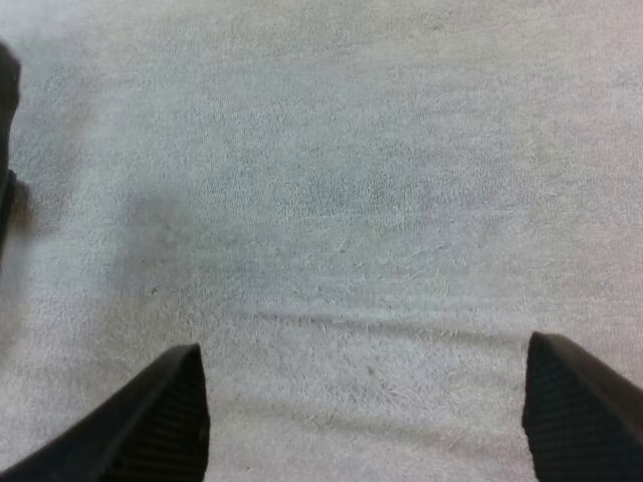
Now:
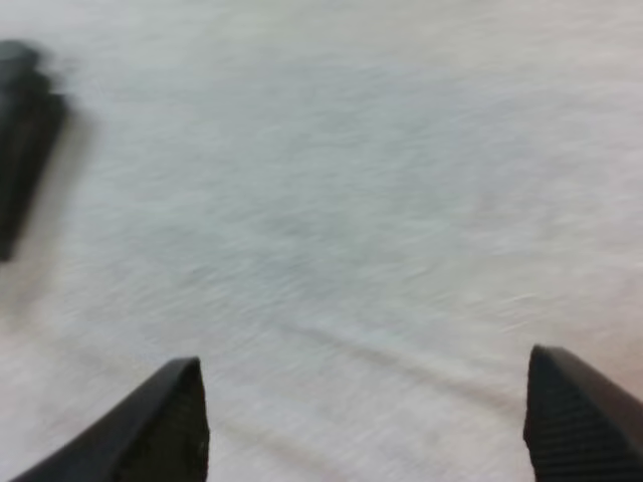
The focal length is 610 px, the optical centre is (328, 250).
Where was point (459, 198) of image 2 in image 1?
[362, 191]
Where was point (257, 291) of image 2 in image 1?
[212, 293]
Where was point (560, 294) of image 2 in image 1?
[446, 245]
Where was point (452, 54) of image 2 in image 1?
[341, 90]
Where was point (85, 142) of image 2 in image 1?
[46, 205]
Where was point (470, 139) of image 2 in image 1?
[364, 147]
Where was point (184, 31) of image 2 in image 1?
[124, 105]
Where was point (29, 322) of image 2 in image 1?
[10, 362]
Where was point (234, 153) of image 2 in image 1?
[179, 190]
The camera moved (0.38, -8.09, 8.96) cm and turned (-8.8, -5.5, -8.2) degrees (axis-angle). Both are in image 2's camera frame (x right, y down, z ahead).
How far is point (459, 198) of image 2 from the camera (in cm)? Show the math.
Match in image 1: (362, 191)
Lens distortion: small
Corrected for the turn = (362, 191) rotated by (8.8, 5.5, 8.2) degrees = (438, 103)
Disparity in y = 103 - 198 = -95 px
Pixels from centre = 103 - 250 = -147 px
Depth = (focal length * move down - pixels from centre * move ahead) / disparity = (610 * (-8.09) - (-147) * 8.96) / (-95) = (-4934.9 - (-1317.12)) / (-95) = -3617.78 / (-95) = 38.1 cm
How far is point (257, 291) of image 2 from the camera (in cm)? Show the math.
Match in image 1: (212, 293)
Lens distortion: small
Corrected for the turn = (212, 293) rotated by (8.8, 5.5, 8.2) degrees = (273, 187)
Disparity in y = 187 - 291 = -104 px
Pixels from centre = 187 - 250 = -63 px
Depth = (focal length * move down - pixels from centre * move ahead) / disparity = (610 * (-8.09) - (-63) * 8.96) / (-104) = (-4934.9 - (-564.48)) / (-104) = -4370.42 / (-104) = 42.0 cm
